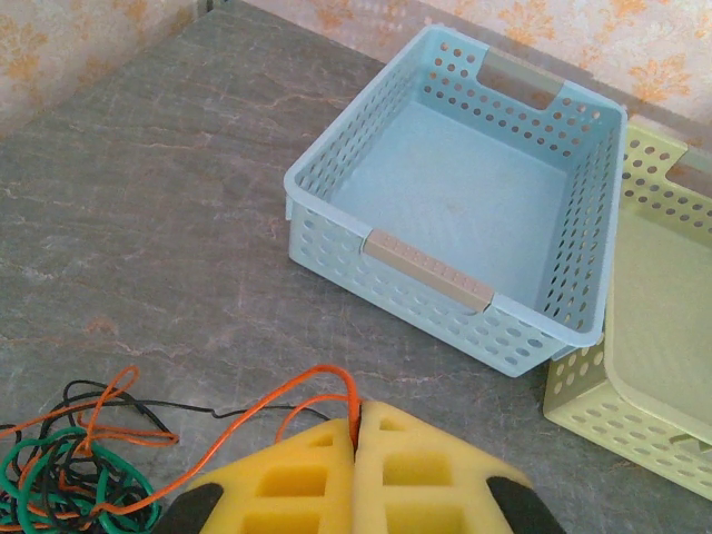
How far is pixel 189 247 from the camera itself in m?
0.325

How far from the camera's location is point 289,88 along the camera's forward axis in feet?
1.513

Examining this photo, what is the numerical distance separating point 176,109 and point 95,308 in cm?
21.4

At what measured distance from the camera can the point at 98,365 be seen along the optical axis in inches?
10.41

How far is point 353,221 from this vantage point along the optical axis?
0.852 ft

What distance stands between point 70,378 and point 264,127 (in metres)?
0.270

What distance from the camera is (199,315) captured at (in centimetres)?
29.6

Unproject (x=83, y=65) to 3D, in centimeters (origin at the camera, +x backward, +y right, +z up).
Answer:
(-42.6, -26.2, 20.0)

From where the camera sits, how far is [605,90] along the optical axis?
0.460m

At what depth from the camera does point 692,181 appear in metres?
0.414

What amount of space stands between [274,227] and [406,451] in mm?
298

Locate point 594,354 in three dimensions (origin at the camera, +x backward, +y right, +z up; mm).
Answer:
(-261, 147, -52)

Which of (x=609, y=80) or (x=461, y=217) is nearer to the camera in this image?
(x=461, y=217)

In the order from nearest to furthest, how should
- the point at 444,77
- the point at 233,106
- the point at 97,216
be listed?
the point at 97,216 < the point at 233,106 < the point at 444,77

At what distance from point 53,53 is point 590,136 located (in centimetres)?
51.0

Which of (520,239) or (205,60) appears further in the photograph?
(205,60)

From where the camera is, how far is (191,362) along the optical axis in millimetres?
277

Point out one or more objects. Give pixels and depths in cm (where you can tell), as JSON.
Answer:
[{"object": "blue basket", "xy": [445, 302], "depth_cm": 27.9}, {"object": "orange strand", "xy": [279, 392]}]
